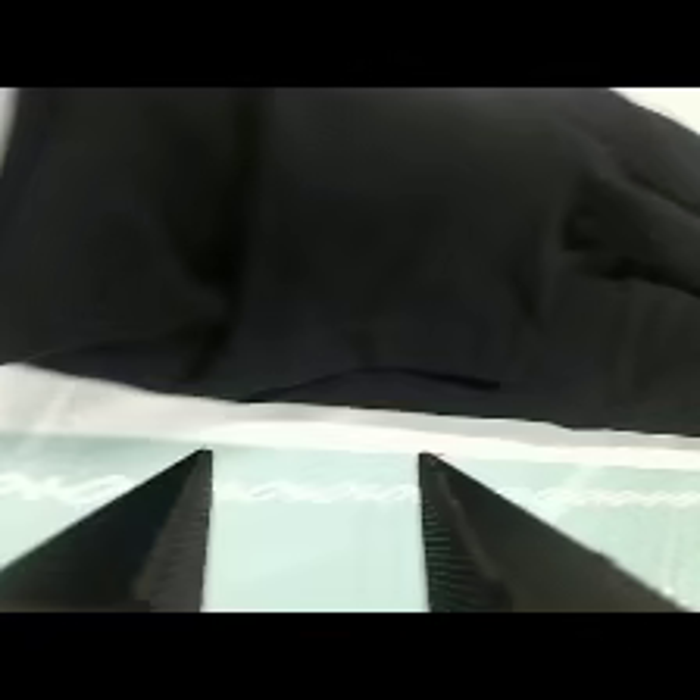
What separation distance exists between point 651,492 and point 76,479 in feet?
1.13

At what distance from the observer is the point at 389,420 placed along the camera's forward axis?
332 millimetres

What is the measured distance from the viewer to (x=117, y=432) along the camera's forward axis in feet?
0.86

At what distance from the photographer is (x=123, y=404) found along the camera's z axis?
0.864 feet

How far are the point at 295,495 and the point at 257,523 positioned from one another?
0.02m

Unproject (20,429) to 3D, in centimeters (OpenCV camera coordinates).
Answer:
(-10.0, 2.2, 24.5)

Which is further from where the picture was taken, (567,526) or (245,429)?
(567,526)

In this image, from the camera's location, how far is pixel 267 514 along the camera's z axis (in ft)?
0.99

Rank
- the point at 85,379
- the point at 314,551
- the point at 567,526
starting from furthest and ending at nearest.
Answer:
the point at 567,526 > the point at 314,551 > the point at 85,379

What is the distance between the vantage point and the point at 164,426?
0.895 ft

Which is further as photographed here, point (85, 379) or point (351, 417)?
point (351, 417)

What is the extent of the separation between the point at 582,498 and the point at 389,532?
13.7 cm

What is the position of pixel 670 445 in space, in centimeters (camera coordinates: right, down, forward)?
(21.0, 5.1, 45.8)

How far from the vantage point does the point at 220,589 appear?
292 millimetres

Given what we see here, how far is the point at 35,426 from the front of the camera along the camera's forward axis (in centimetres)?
24.7

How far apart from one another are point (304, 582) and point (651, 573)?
0.839 ft

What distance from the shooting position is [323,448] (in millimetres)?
314

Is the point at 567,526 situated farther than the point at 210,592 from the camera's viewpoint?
Yes

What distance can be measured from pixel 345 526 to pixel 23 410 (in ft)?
0.47

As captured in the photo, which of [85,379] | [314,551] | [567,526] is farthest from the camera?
[567,526]

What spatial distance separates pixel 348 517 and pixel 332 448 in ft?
0.11

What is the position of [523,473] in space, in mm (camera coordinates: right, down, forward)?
(101, 57, 386)

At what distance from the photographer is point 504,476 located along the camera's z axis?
1.241 ft
